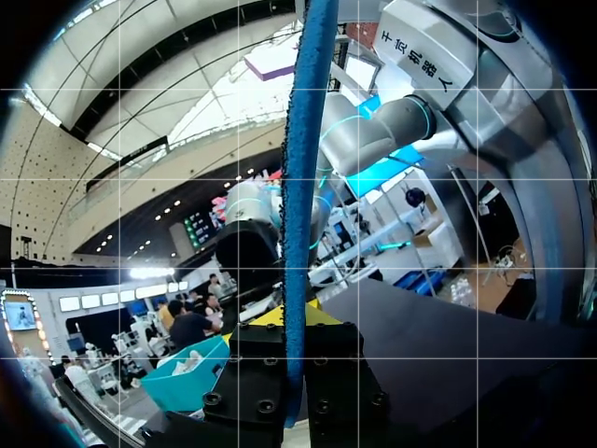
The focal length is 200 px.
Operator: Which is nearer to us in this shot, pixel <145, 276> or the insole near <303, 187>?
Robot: The insole near <303, 187>
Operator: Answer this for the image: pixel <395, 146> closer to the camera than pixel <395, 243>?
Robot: Yes
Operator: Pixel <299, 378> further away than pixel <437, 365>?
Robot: No
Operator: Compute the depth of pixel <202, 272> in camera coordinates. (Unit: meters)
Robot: About 6.29 m
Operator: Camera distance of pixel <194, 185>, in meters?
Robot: About 5.84 m
